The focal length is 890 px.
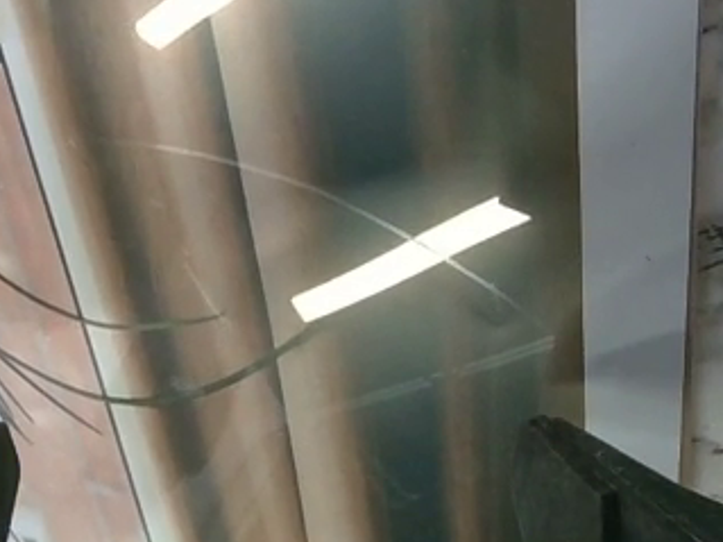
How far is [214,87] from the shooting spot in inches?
6.67

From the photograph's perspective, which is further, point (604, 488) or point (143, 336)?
point (143, 336)

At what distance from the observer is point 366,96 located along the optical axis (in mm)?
159

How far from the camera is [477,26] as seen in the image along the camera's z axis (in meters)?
0.148

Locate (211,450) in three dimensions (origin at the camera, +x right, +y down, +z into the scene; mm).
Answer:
(-36, 43, 212)

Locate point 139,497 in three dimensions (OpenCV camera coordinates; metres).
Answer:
(-0.059, 0.060, 0.229)

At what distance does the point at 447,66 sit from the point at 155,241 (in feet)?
0.247

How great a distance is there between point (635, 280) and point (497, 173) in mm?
30

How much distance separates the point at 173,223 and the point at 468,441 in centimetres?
7.6

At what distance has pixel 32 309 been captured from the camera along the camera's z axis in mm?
213

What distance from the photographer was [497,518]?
0.189m

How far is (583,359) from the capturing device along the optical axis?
0.167 meters

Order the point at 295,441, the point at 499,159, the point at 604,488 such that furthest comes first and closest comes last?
the point at 295,441 → the point at 499,159 → the point at 604,488

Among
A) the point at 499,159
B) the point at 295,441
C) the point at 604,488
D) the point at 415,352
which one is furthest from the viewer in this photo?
the point at 295,441

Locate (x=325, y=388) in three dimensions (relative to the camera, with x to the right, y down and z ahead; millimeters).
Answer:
(-8, 26, 191)

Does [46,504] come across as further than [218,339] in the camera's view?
Yes

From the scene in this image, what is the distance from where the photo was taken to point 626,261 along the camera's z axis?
15.7cm

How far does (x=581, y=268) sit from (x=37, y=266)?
12.4 centimetres

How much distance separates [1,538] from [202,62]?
92mm

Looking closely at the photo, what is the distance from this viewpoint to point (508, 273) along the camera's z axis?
165 mm

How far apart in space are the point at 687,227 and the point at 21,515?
201 mm

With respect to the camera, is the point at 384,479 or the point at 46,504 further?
the point at 46,504

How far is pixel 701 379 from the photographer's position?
16.2 cm
